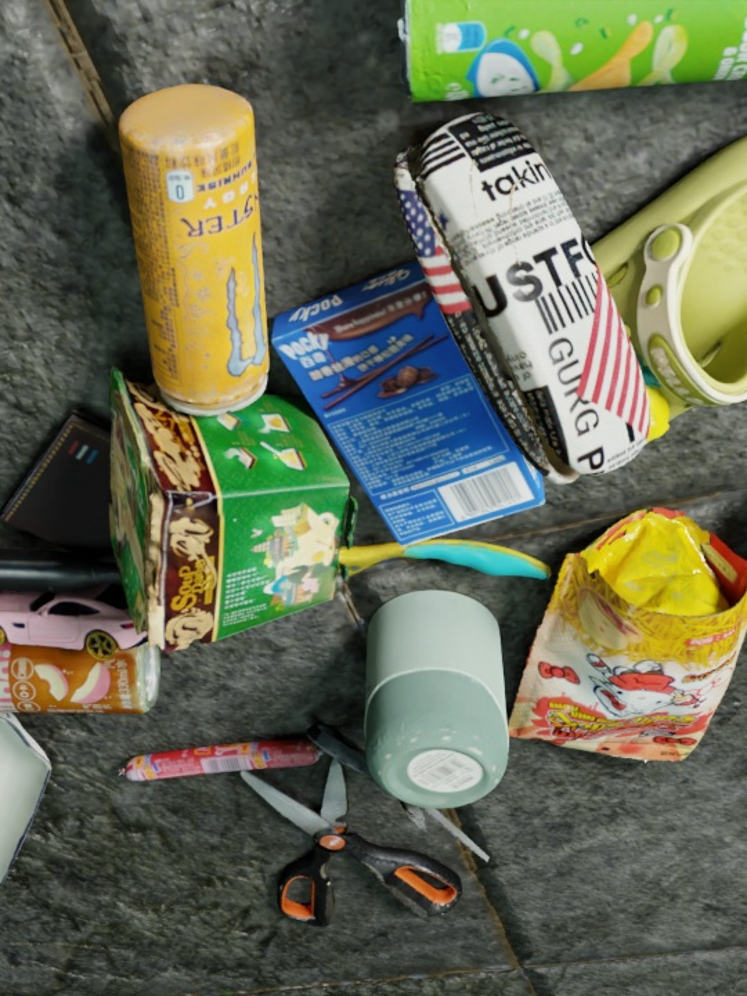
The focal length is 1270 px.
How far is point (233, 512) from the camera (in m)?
0.604
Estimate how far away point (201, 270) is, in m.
0.554
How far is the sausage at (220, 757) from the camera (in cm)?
88.6
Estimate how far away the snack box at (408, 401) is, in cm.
65.2
